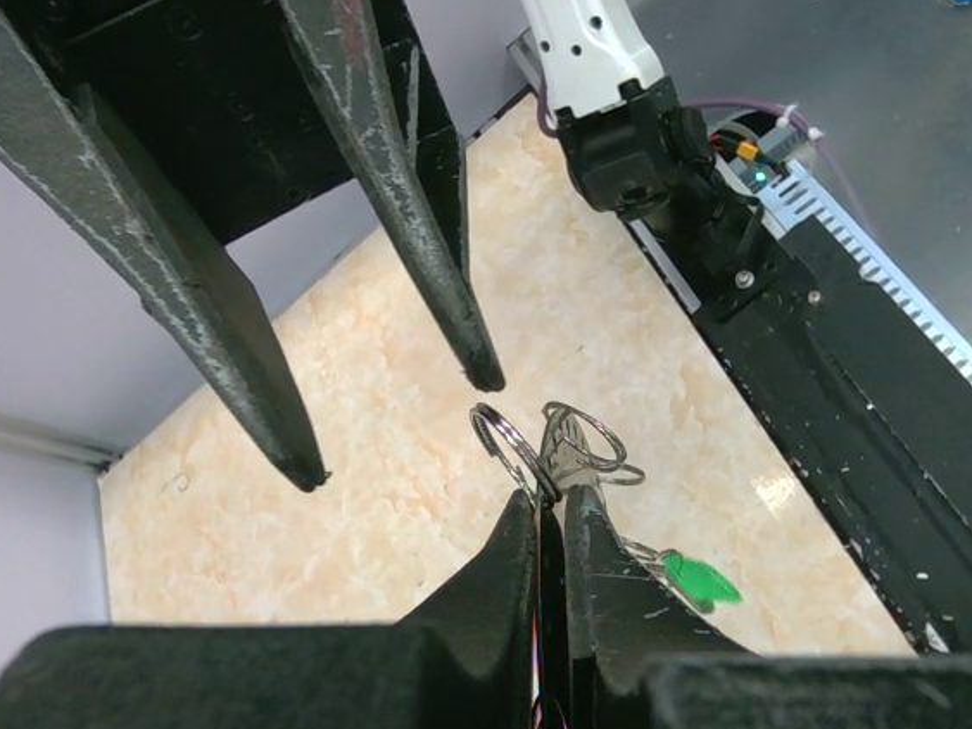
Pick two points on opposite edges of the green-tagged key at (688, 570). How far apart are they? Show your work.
True size ≈ 4.7 cm
Endpoints: (670, 552), (720, 602)
Apparent size = √((720 − 670)² + (602 − 552)²) = 71 px
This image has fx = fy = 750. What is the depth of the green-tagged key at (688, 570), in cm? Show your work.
Distance = focal length × true size ÷ apparent size = 750 × 4.7 ÷ 71 = 49.6 cm
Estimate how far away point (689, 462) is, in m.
0.533
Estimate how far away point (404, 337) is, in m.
0.717
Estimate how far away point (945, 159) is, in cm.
50.1
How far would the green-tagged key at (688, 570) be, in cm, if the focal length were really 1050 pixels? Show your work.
Distance = focal length × true size ÷ apparent size = 1050 × 4.7 ÷ 71 = 69.5 cm
